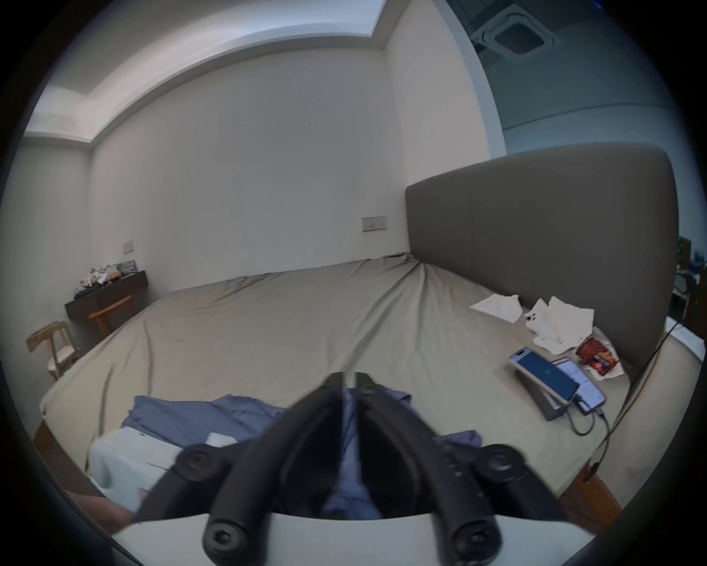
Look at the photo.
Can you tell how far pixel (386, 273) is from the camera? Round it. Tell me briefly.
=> 109 cm, roughly.
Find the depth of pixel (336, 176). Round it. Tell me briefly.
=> About 131 cm from the camera.
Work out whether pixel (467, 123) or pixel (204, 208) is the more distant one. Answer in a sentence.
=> Pixel (204, 208) is further away.
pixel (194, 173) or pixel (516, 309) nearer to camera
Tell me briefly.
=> Looks like pixel (516, 309).
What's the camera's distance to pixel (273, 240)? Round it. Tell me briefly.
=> Maybe 137 cm.
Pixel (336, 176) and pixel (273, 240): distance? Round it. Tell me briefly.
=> Looks like 62 cm.
